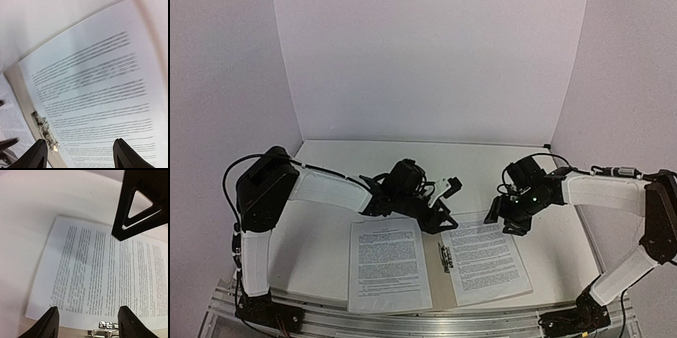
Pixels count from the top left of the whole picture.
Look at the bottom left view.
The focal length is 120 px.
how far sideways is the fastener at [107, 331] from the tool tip The side-to-side move that centers the gripper on the fastener at [107, 331] is 2.9 cm to the right.
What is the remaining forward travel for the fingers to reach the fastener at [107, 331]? For the fingertips to be even with the fastener at [107, 331], the arm must advance 2.4 cm.
